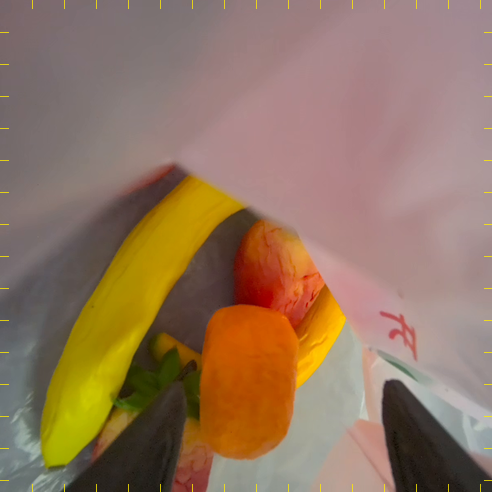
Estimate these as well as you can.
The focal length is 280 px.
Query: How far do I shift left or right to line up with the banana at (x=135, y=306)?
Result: 0.060 meters left
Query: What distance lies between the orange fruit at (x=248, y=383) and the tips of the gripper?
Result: 0.018 meters
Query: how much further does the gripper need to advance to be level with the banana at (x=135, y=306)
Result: 0.031 meters
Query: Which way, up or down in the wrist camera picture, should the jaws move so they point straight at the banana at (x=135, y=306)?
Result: up
